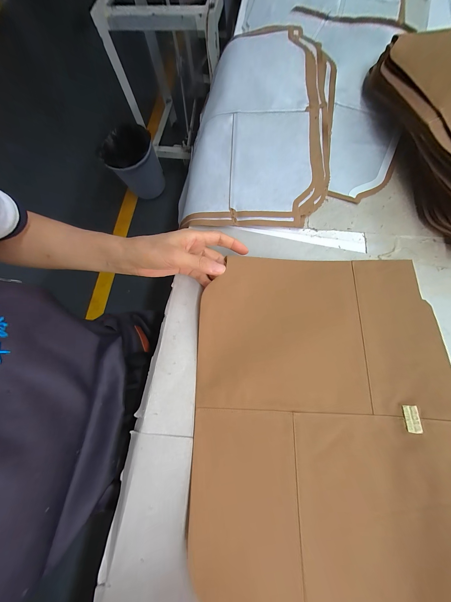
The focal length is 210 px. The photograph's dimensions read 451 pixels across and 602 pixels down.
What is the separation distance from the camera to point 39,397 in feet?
0.624

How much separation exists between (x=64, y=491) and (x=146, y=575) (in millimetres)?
126

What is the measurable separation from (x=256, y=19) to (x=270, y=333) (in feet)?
2.297

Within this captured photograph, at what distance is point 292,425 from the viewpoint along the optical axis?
254mm

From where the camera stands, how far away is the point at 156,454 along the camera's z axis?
0.250m

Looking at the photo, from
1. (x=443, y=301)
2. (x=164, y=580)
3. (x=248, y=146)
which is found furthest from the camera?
(x=248, y=146)

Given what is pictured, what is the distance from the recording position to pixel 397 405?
25.4cm

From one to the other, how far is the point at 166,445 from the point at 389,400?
0.918 feet

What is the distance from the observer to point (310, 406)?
0.259 meters

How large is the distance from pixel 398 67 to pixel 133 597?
783 mm

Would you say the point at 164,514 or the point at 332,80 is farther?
the point at 332,80

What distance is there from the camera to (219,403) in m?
0.262

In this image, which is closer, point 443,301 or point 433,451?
point 433,451

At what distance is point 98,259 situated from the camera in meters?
0.263

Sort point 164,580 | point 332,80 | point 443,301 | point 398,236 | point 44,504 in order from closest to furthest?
point 44,504
point 164,580
point 443,301
point 398,236
point 332,80

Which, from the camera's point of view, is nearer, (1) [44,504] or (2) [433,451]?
(1) [44,504]

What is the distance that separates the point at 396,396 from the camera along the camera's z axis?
0.256 meters

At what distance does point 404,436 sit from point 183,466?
0.261 metres

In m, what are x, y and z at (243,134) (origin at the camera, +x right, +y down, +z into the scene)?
(0.031, -0.289, 0.361)

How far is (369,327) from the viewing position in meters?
0.281

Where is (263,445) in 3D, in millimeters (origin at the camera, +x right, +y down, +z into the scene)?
(46, 173, 250)

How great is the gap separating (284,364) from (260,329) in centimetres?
5.4

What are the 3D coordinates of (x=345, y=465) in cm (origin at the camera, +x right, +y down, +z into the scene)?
(13.8, 19.0, 24.0)
